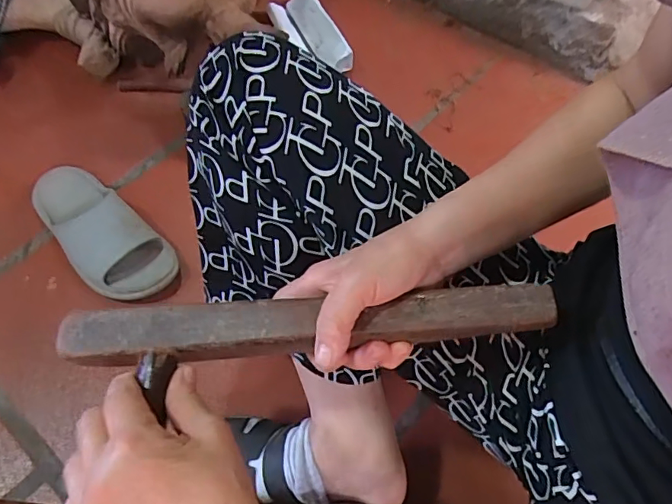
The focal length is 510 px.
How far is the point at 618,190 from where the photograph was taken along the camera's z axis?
0.233m

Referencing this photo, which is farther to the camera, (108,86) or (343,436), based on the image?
(108,86)

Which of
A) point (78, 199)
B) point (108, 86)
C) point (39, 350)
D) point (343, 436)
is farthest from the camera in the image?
point (108, 86)

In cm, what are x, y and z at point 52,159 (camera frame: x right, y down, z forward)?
(-41.1, -13.4, 74.3)

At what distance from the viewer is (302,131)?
37.3cm

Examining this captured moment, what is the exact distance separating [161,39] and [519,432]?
645 mm

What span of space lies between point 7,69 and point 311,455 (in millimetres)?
771

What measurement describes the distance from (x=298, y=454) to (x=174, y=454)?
234 millimetres

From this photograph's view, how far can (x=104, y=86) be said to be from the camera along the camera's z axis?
0.794m

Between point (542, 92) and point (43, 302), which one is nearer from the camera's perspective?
point (43, 302)

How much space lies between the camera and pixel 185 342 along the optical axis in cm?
33.3

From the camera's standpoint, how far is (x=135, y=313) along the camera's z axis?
35.0cm

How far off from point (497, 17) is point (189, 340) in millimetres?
843

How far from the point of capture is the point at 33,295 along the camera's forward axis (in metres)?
0.645

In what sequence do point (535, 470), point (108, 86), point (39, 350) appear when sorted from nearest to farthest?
point (535, 470), point (39, 350), point (108, 86)

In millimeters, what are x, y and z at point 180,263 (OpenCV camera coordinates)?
(-205, 16, 675)

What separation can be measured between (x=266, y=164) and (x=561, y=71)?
71.6 centimetres

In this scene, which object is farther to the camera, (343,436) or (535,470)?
(343,436)

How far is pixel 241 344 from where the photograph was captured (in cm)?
33.2

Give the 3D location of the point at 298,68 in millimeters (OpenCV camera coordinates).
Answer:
(-29, -140, 392)

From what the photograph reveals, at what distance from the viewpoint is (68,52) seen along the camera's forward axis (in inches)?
32.84

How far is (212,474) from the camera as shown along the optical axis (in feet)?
0.858

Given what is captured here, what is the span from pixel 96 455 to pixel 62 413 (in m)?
0.379
